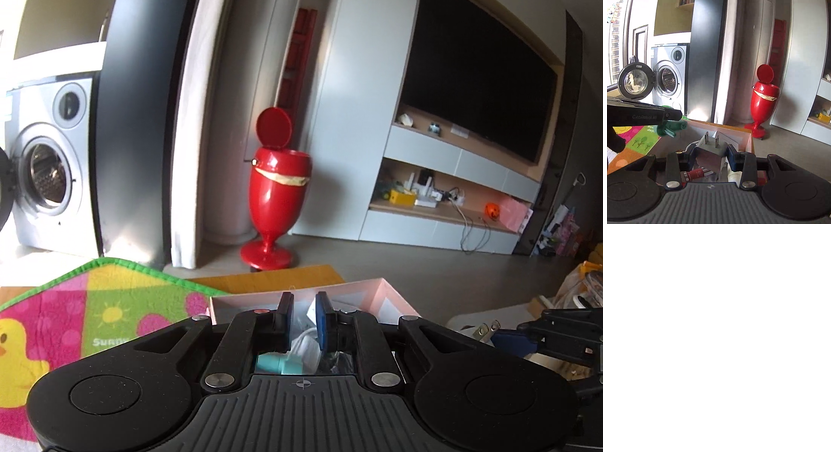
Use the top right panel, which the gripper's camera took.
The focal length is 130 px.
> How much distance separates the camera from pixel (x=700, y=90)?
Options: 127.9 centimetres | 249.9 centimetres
127.9 centimetres
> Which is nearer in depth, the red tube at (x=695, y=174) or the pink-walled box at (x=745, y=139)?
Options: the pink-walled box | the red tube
the red tube
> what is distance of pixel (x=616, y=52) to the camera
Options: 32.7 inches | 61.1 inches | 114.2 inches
61.1 inches
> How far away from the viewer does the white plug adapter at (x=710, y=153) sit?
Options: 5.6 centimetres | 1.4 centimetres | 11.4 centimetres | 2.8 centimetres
11.4 centimetres
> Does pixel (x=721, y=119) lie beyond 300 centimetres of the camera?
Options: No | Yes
No
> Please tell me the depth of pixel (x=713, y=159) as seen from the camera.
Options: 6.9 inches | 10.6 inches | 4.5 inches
4.5 inches
